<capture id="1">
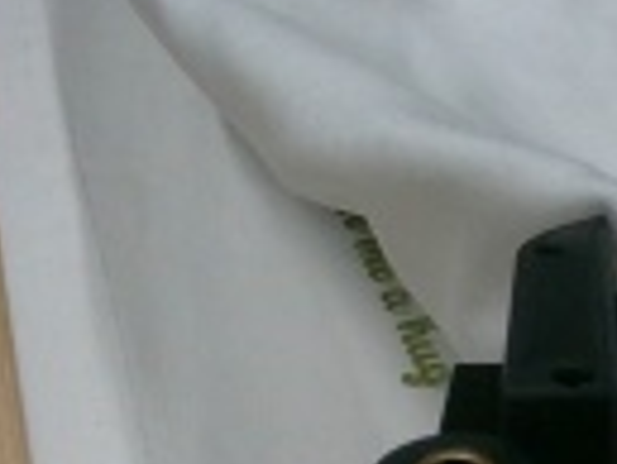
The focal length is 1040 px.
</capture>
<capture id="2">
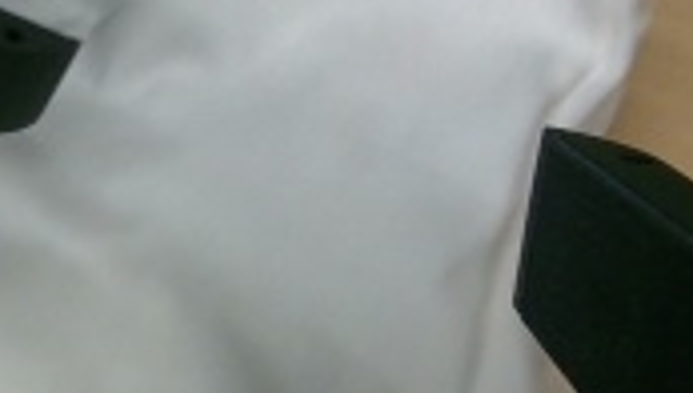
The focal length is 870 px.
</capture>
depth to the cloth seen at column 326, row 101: 18.0 cm.
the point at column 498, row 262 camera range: 16.4 cm.
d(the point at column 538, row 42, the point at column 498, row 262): 5.5 cm.
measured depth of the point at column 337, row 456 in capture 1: 18.6 cm.
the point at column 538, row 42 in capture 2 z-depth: 19.3 cm.
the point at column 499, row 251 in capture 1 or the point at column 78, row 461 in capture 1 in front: The point at column 499, row 251 in capture 1.
